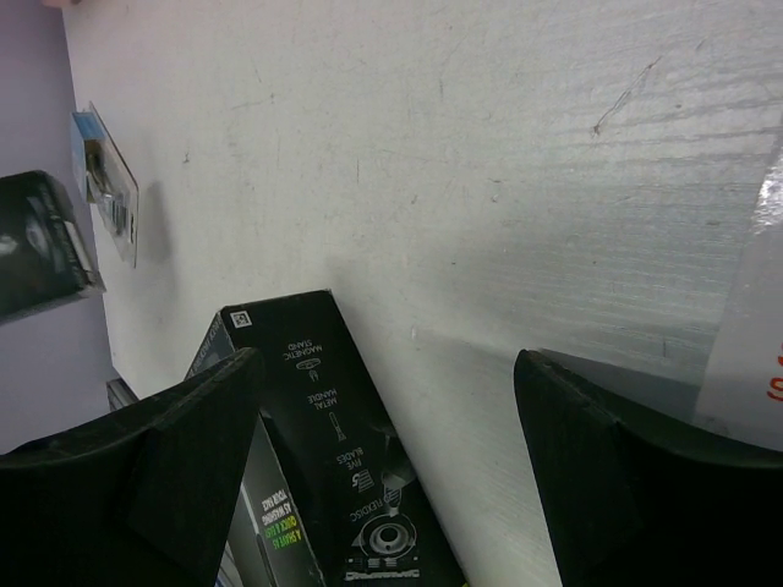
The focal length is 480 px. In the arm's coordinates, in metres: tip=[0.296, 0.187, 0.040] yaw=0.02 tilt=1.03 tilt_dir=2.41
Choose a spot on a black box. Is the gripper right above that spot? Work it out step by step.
Black box: pixel (333, 495)
Where the gripper would land: (458, 330)
Gap right in the image ≈ -0.021 m
Gap up in the image ≈ -0.062 m
Image right, in the arm's axes = (cos(yaw), sin(yaw)) = (cos(0.02), sin(0.02)) = (1.000, 0.020)
Image up, in the arm's axes = (-sin(yaw), cos(yaw)) = (-0.020, 1.000)
Move = gap right × image right + gap up × image up = -0.021 × (1.000, 0.020) + (-0.062) × (-0.020, 1.000) = (-0.020, -0.062) m
New position = tip + move = (0.296, 0.187) + (-0.020, -0.062) = (0.276, 0.125) m
Distance to move = √((-0.020)² + (-0.062)²) = 0.065 m
Lined up (within 0.02 m)? 0.065 ≥ 0.02, so no
